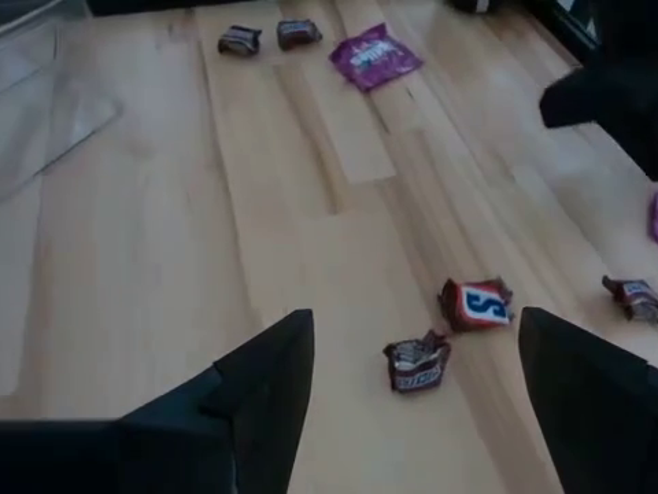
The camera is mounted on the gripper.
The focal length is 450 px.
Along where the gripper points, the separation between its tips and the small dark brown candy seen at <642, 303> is 16.0 cm.
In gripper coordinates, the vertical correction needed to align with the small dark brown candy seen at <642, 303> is 7.7 cm down.
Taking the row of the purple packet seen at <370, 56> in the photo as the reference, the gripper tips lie below it.
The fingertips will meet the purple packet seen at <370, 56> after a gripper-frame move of 0.5 cm to the left, 7.9 cm up and 39.2 cm forward.
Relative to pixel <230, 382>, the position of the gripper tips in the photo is higher.
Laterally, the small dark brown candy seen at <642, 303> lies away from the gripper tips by 16.8 cm to the right.
